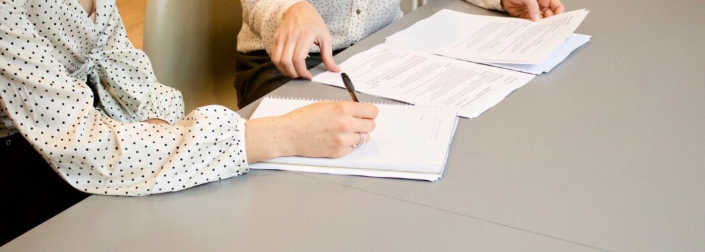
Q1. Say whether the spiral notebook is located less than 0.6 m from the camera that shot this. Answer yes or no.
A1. No

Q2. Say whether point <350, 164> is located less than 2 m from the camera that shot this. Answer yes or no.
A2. Yes

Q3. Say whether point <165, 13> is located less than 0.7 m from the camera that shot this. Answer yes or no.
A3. No

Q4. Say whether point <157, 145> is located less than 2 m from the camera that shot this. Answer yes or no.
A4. Yes

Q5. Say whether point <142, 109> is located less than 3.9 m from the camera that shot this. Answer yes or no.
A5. Yes

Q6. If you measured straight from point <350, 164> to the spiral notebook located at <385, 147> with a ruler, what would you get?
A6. Roughly 0.06 m

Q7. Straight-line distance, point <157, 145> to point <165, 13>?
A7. Roughly 0.45 m

